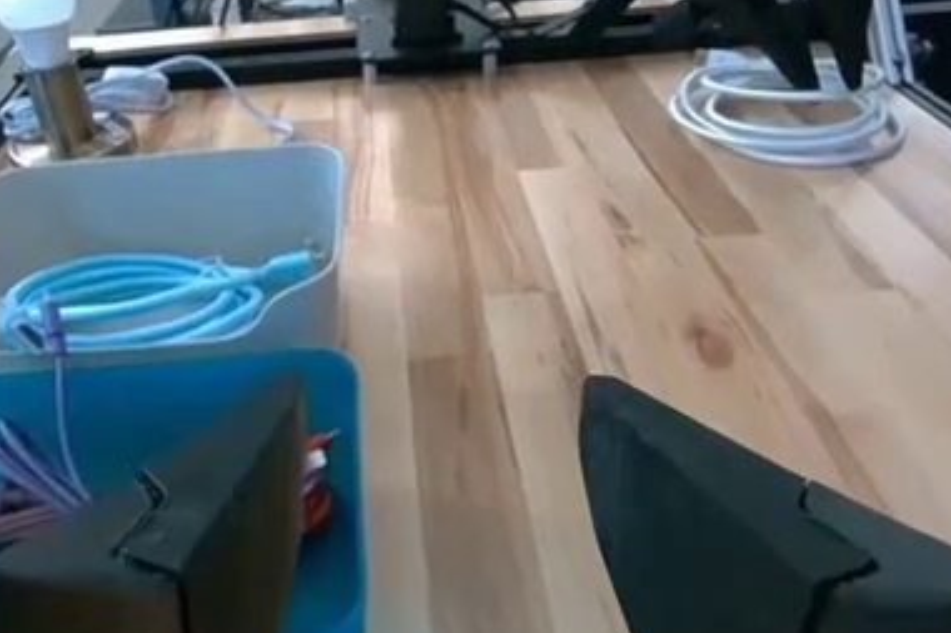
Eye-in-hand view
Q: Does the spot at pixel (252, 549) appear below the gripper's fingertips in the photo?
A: yes
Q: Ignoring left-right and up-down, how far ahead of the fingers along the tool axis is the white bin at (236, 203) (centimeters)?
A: 36.6 centimeters
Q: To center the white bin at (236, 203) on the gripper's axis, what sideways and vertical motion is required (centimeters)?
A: left: 9.5 centimeters; down: 6.2 centimeters
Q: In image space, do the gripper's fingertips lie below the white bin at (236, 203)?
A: yes
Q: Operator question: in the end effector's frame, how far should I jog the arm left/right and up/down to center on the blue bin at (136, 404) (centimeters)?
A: left: 11.3 centimeters; down: 10.7 centimeters
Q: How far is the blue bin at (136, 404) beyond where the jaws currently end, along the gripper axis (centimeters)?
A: 20.5 centimeters
